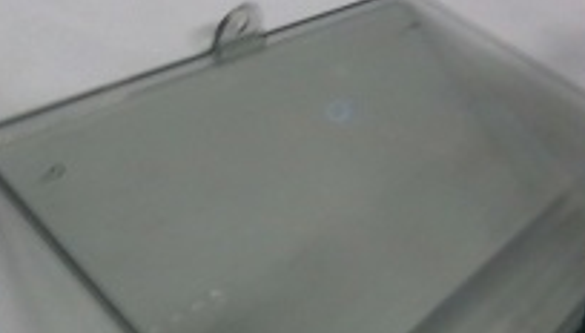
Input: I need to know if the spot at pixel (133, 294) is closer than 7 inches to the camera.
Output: Yes
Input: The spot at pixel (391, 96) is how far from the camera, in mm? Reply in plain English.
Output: The range from the camera to the spot at pixel (391, 96) is 223 millimeters.
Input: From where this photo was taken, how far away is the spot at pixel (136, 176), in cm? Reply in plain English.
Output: From the lens, the spot at pixel (136, 176) is about 16 centimeters away.
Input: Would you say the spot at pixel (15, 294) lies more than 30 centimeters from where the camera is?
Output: No
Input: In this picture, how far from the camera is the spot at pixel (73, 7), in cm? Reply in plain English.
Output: In this image, the depth of the spot at pixel (73, 7) is roughly 18 centimeters.
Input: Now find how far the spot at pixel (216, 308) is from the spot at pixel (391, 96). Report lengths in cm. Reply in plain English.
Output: The direct distance between the spot at pixel (391, 96) and the spot at pixel (216, 308) works out to 11 centimeters.
